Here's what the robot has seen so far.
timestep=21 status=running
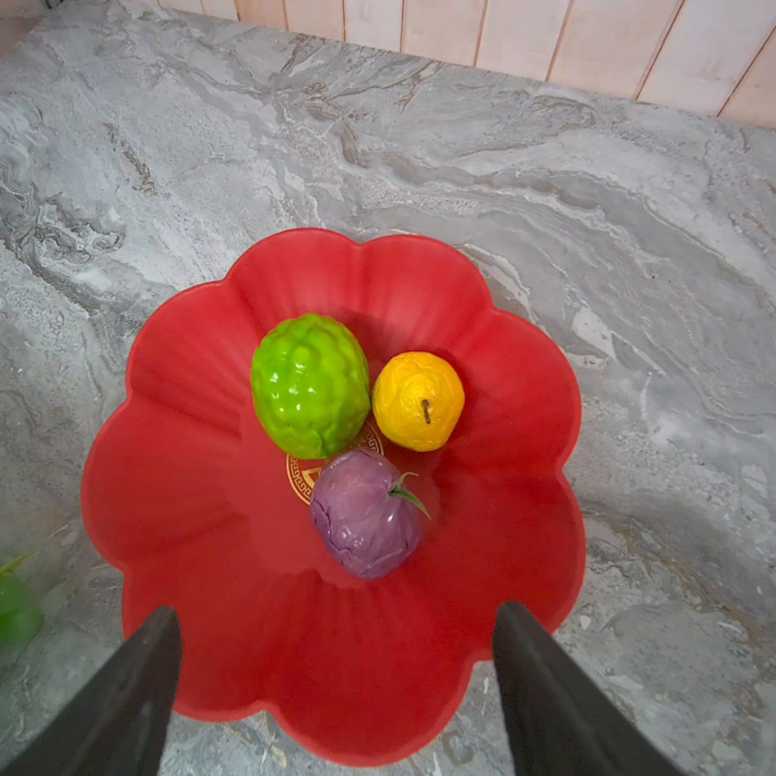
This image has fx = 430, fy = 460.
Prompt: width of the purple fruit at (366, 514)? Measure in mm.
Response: 56 mm

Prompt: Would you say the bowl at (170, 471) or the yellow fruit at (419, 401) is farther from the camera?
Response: the bowl

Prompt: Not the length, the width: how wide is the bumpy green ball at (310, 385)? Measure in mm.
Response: 61 mm

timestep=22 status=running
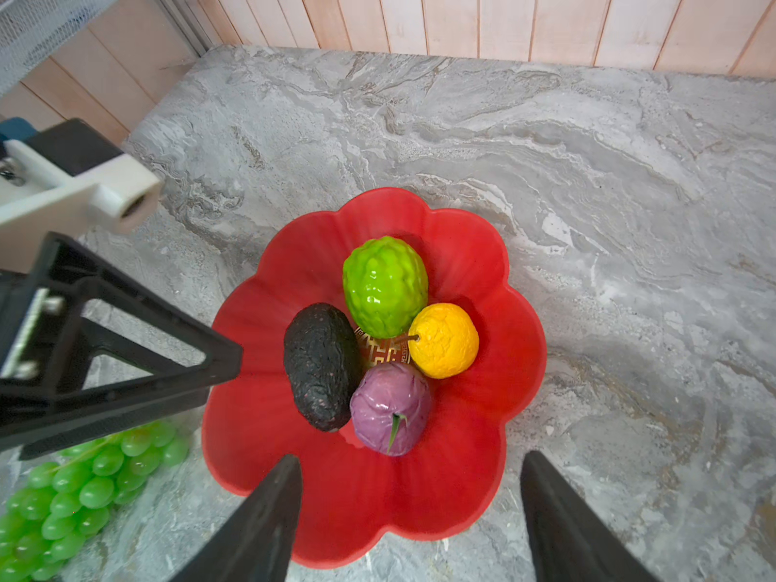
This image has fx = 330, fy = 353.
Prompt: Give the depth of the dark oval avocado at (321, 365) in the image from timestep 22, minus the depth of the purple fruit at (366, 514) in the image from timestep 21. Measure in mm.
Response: 33 mm

